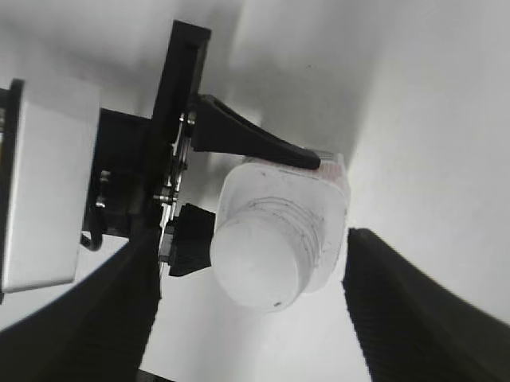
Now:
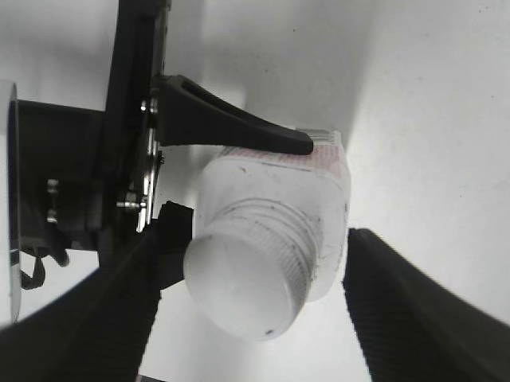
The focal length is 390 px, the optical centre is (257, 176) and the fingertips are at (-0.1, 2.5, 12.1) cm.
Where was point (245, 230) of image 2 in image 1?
[265, 218]
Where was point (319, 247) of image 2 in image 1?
[321, 242]
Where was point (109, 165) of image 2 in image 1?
[150, 164]
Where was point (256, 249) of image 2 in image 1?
[274, 233]
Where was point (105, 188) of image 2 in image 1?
[145, 182]
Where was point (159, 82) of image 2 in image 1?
[196, 99]
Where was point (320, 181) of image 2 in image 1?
[326, 188]
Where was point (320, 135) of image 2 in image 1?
[326, 155]
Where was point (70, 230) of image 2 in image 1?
[113, 214]
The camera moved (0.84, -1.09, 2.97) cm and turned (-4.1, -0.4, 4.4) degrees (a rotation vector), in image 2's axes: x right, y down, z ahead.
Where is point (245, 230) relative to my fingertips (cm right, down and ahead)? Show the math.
Same point in image 1: (265, 218)
Lens distortion: small
Corrected for the turn = (265, 218) rotated by (4.1, 0.4, -4.4) degrees = (270, 189)
Parallax in y = 189 − 230 = -41 px
Pixels from centre = 189 − 176 = 13 px
Depth = (focal length × move down − pixels from centre × move ahead) ÷ parallax = (390 × (-1.09) − 13 × 2.97) ÷ (-41) = (-425.1 − 38.61) ÷ (-41) = -463.71 ÷ (-41) = 11.3 cm
Right of the camera = (x − centre x) × depth ÷ focal length = (245 − 257) × 11.3 ÷ 390 = -0.3 cm
Down from the camera = (y − centre y) × depth ÷ focal length = (230 − 176) × 11.3 ÷ 390 = 1.6 cm
From the fingertips = (right, down, depth) − fingertips = (-0.3, 1.6, 11.3) − (-0.1, 2.5, 12.1) = (-0.2, -0.9, -0.8) cm
Is that point where the fingertips would close? maybe
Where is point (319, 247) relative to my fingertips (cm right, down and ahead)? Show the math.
Same point in image 1: (321, 242)
Lens distortion: small
Corrected for the turn = (321, 242) rotated by (4.1, 0.4, -4.4) degrees = (327, 209)
Parallax in y = 209 − 247 = -38 px
Pixels from centre = 209 − 176 = 33 px
Depth = (focal length × move down − pixels from centre × move ahead) ÷ parallax = (390 × (-1.09) − 33 × 2.97) ÷ (-38) = (-425.1 − 98.01) ÷ (-38) = -523.11 ÷ (-38) = 13.8 cm
Right of the camera = (x − centre x) × depth ÷ focal length = (319 − 257) × 13.8 ÷ 390 = 2.2 cm
Down from the camera = (y − centre y) × depth ÷ focal length = (247 − 176) × 13.8 ÷ 390 = 2.5 cm
From the fingertips = (right, down, depth) − fingertips = (2.2, 2.5, 13.8) − (-0.1, 2.5, 12.1) = (2.3, 0.0, 1.7) cm
Is that point where the fingertips would close? maybe
